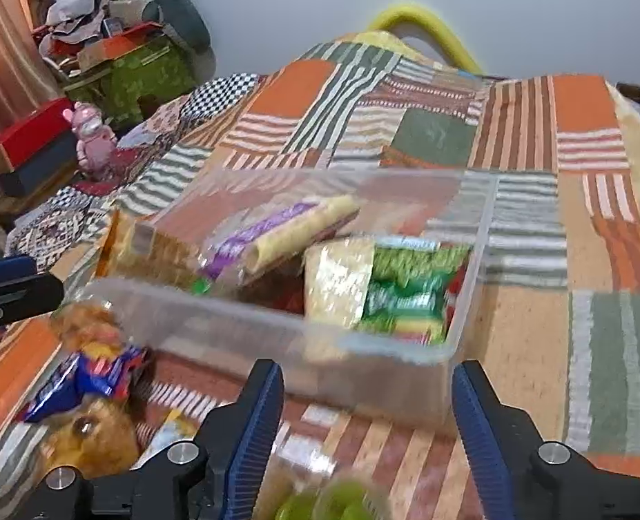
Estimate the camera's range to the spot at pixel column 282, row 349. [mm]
approximately 221 millimeters
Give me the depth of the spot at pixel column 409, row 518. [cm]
approximately 17.0 centimeters
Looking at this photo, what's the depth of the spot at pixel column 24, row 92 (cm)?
approximately 141.7 centimeters
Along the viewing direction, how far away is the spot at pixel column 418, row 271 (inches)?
approximately 8.3 inches
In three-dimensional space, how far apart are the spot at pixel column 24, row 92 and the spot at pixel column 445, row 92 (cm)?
approximately 173.3 centimeters
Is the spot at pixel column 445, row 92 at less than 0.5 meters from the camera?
no
